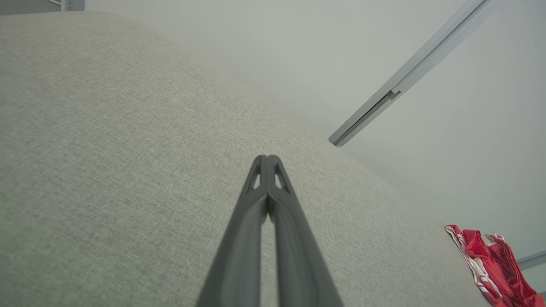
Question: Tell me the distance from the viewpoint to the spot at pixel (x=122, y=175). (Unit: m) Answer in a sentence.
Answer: The z-distance from the camera to the spot at pixel (x=122, y=175) is 0.170 meters.

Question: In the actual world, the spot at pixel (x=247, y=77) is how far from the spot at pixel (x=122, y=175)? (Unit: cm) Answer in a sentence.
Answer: The actual distance between the spot at pixel (x=247, y=77) and the spot at pixel (x=122, y=175) is close to 58.6 centimeters.

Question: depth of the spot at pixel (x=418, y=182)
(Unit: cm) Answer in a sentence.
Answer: The distance between the lens and the spot at pixel (x=418, y=182) is 79.2 centimeters.

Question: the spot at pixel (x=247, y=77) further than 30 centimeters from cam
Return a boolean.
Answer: True

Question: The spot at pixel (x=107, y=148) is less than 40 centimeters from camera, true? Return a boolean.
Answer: True

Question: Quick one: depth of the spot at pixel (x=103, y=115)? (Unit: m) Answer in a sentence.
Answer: The spot at pixel (x=103, y=115) lies at roughly 0.196 meters from the camera.

